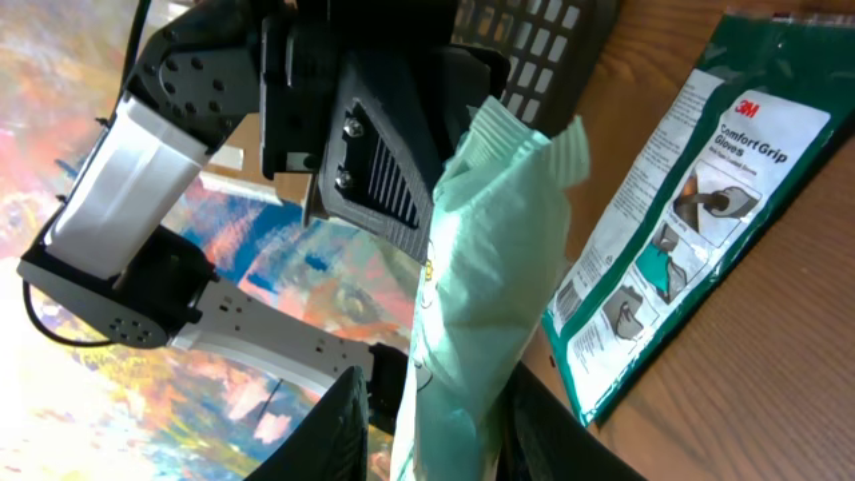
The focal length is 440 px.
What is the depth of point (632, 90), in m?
0.410
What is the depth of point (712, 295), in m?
0.265
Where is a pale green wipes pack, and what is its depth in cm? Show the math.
Location: (500, 225)
Opposite edges: (420, 283), (541, 311)
Span in the image = √((541 − 420)² + (311 − 283)²) = 124 px
True span ≈ 2.2 cm
Distance from the camera = focal length × true span / span in the image = 440 × 2.2 / 124 = 7.8 cm
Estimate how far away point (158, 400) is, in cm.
130.0
